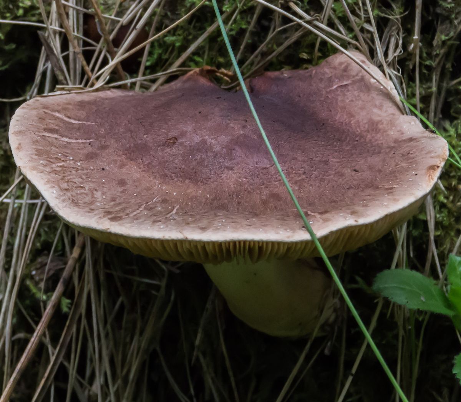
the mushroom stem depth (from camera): 135 mm
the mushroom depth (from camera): 118 mm
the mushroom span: 90 mm
